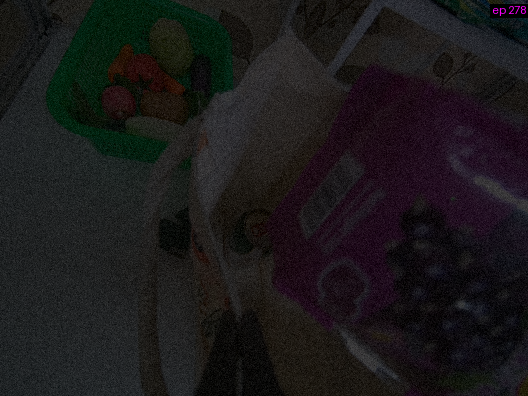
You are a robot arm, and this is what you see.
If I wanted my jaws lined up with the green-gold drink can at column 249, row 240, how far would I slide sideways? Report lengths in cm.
1.6 to the right
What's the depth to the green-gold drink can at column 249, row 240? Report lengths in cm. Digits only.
28.4
